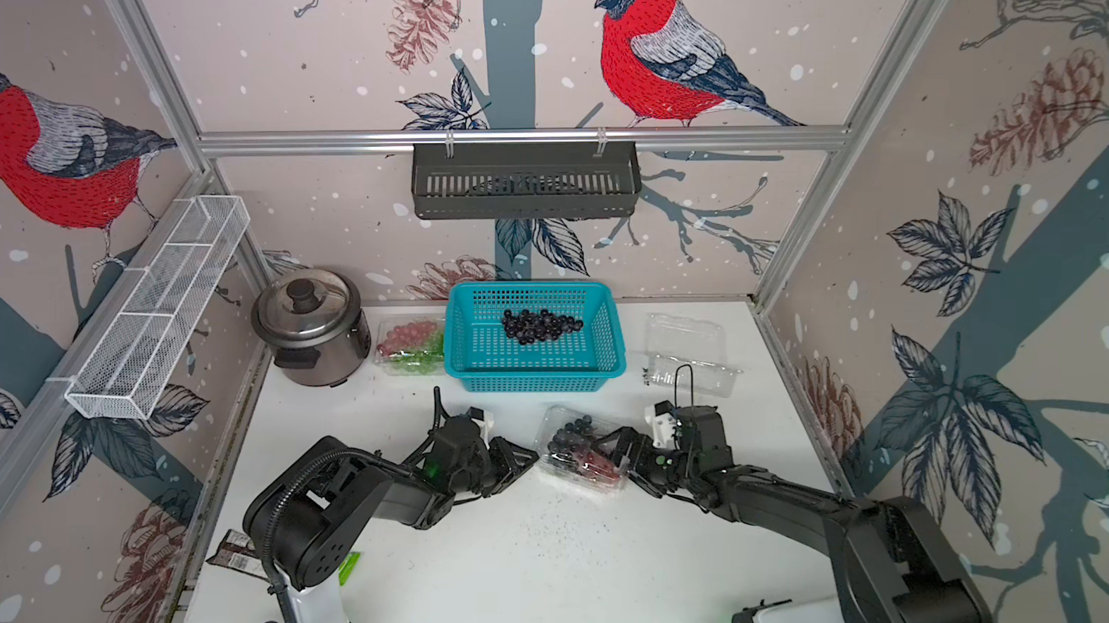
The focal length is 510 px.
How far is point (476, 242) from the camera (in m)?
1.156
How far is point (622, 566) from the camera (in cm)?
85.0
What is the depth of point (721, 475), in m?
0.687
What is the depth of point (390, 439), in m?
1.006
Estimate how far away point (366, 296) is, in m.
1.268
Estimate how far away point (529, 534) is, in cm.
88.1
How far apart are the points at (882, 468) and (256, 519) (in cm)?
97.9
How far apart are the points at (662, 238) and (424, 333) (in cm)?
57.8
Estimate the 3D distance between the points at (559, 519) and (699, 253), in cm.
69.5
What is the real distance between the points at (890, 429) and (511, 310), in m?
0.728
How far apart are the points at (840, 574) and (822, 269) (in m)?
0.771
